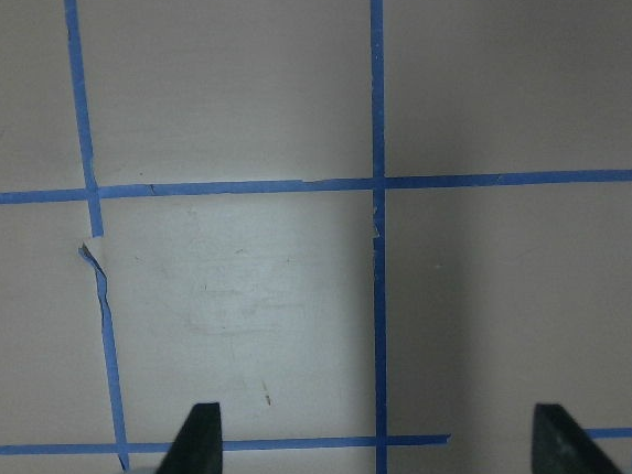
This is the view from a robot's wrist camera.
From where this photo was taken, how far away is the spot at pixel (550,375)?
approximately 46.0 cm
Tell me if the spot at pixel (285,357) is beyond 30 cm from the camera.
yes
Estimate depth: the spot at pixel (86,9).
approximately 41.0 cm
what is distance between the spot at pixel (411,287) and the spot at pixel (182,10)
approximately 29.8 cm
What depth does the camera see the spot at pixel (287,413) at?
approximately 47.8 cm
Work out how far the spot at pixel (550,375) is from the spot at pixel (285,357).
approximately 24.3 cm
In the actual world, the spot at pixel (86,9) is how far from the spot at pixel (287,413)?
approximately 38.6 cm
